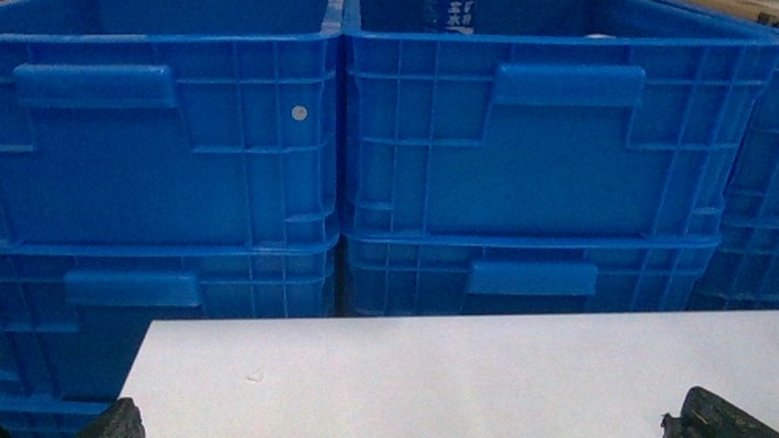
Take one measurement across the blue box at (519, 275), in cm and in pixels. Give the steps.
Real size ≈ 30.1 cm
Edges: (345, 274), (699, 277)
Apparent size = √((699 - 345)² + (277 - 274)²) = 354 px
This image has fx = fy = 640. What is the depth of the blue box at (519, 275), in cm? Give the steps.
Distance = focal length × real size / apparent size = 640 × 30.1 / 354 = 54.4 cm
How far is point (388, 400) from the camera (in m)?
0.429
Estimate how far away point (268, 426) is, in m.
0.407
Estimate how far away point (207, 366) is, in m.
0.456
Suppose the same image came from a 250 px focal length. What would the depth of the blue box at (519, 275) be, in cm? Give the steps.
Distance = focal length × real size / apparent size = 250 × 30.1 / 354 = 21.3 cm
